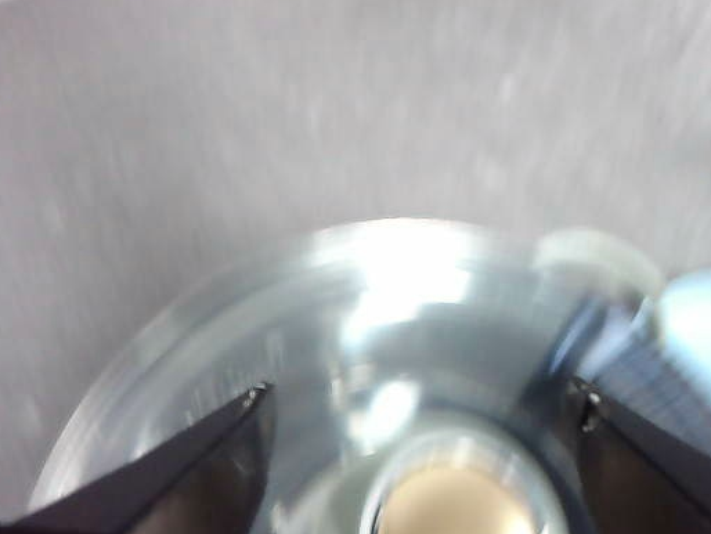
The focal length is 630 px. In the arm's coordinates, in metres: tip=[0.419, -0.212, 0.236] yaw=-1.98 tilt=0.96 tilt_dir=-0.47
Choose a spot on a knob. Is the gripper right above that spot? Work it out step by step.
Knob: pixel (457, 530)
Where the gripper would land: (408, 459)
Gap right in the picture ≈ 0.012 m
Gap up in the picture ≈ -0.017 m
Picture right, in the arm's axes = (cos(yaw), sin(yaw)) = (cos(-1.98), sin(-1.98)) = (-0.398, -0.917)
Picture up, in the arm's axes = (-sin(yaw), cos(yaw)) = (0.917, -0.398)
Move = gap right · picture right + gap up · picture up = 0.012 · (-0.398, -0.917) + (-0.017) · (0.917, -0.398) = (-0.020, -0.004) m
Target = tip + move = (0.419, -0.212) + (-0.020, -0.004) = (0.399, -0.216) m
Distance to move = √((-0.020)² + (-0.004)²) = 0.02040 m
Lined up (within 0.02 m)? 0.02040 ≥ 0.02, so no
